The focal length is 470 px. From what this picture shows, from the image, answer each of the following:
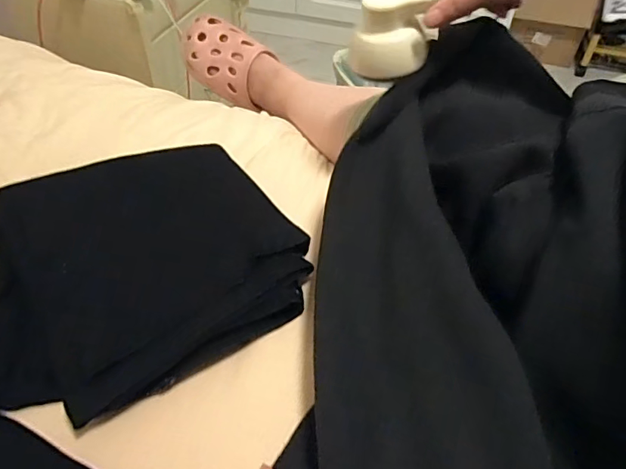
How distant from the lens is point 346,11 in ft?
6.037

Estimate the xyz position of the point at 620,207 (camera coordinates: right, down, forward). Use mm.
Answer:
(217, -19, 332)

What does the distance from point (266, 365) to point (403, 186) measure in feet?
0.660

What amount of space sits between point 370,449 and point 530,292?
6.47 inches

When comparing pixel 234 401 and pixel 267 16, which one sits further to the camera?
pixel 267 16

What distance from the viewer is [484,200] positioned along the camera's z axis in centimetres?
38.6

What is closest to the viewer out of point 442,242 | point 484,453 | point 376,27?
point 484,453

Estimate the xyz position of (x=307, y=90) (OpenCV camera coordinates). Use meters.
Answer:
(-0.007, -0.217, 0.702)

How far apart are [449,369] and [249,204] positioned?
257 millimetres

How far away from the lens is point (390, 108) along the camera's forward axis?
1.540ft

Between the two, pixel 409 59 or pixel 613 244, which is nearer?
pixel 613 244

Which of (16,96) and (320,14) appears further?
(320,14)

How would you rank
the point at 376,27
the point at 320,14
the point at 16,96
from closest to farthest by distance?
the point at 376,27 → the point at 16,96 → the point at 320,14

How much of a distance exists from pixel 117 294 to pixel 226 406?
14.0cm

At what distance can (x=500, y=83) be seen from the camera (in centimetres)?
46.7

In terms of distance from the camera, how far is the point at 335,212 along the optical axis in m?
0.417

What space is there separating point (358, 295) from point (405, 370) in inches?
2.66

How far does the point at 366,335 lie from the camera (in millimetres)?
376

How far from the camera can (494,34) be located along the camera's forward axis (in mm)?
476

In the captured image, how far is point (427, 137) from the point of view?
1.435 feet

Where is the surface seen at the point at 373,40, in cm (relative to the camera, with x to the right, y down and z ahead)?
(5.9, -18.8, 45.1)

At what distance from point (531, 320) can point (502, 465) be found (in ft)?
0.339

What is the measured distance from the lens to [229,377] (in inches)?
16.28
